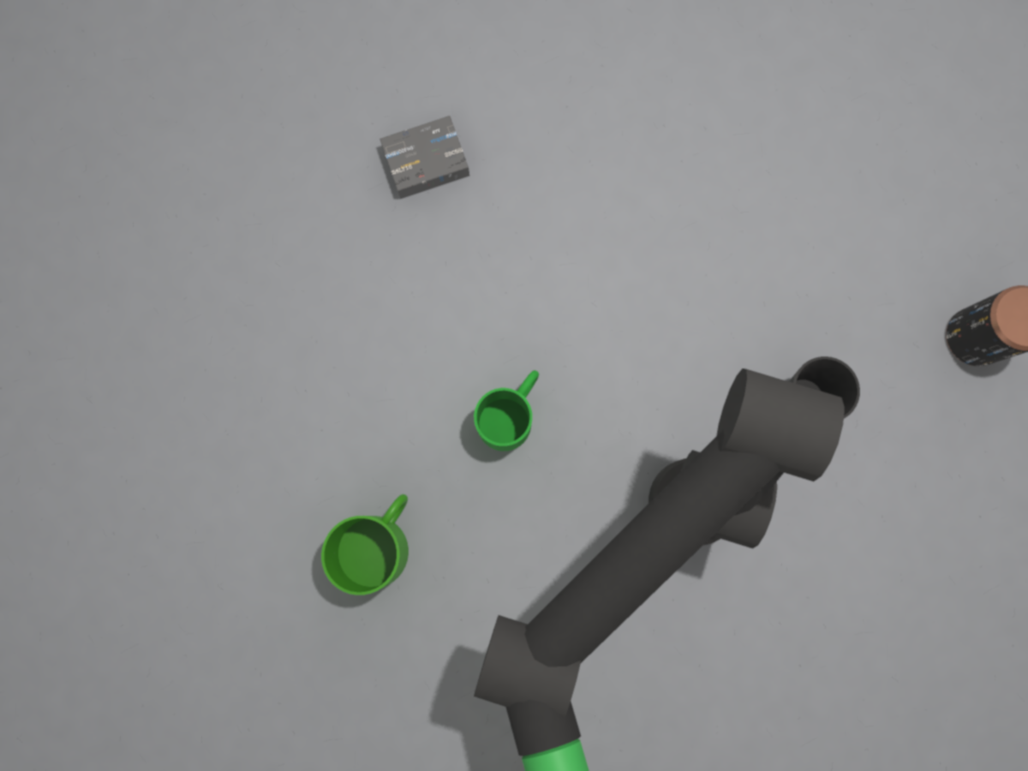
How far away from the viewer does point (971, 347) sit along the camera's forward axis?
1018 millimetres

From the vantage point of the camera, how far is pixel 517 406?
105.3 centimetres

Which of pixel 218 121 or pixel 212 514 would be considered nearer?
pixel 212 514

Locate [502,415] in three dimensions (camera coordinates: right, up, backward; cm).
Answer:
(-1.4, -3.7, -105.1)

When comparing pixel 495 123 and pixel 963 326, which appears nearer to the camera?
pixel 963 326

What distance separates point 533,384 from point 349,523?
268mm

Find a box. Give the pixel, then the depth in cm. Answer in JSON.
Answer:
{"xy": [425, 157], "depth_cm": 107.5}

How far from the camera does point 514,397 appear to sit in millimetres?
1017

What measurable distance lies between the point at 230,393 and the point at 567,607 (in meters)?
0.519

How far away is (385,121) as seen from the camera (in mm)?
1113

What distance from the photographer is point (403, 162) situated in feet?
3.525

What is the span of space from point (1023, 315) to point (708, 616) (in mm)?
485

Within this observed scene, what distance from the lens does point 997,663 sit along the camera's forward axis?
101.0 centimetres

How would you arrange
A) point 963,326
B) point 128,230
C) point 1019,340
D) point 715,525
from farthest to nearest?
1. point 128,230
2. point 963,326
3. point 1019,340
4. point 715,525

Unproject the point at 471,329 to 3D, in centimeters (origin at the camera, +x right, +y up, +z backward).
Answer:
(-5.2, 6.9, -107.2)

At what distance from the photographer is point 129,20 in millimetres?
1135

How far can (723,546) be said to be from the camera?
1.031 metres

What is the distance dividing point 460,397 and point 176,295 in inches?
14.79
